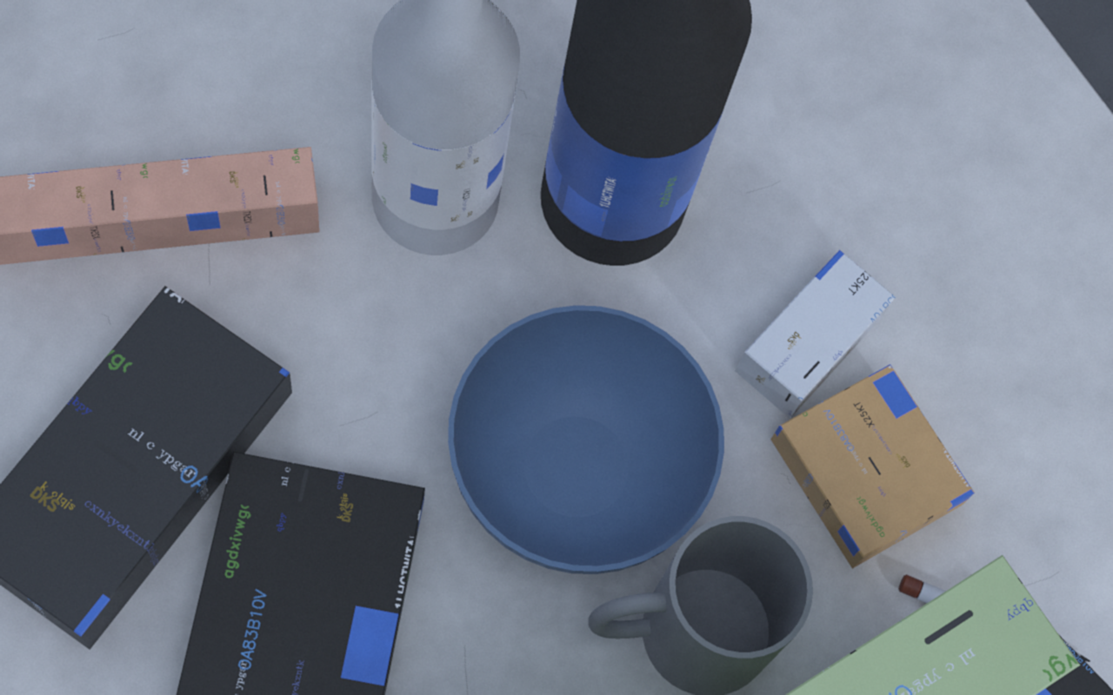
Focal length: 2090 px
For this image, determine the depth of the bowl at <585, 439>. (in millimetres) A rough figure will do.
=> 1200 millimeters
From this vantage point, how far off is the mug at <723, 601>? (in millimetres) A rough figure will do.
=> 1176 millimeters
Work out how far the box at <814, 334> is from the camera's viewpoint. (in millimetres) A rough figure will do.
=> 1199 millimeters
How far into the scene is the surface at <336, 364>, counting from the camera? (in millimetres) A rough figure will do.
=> 1207 millimeters
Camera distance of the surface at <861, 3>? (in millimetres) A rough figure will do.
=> 1314 millimeters
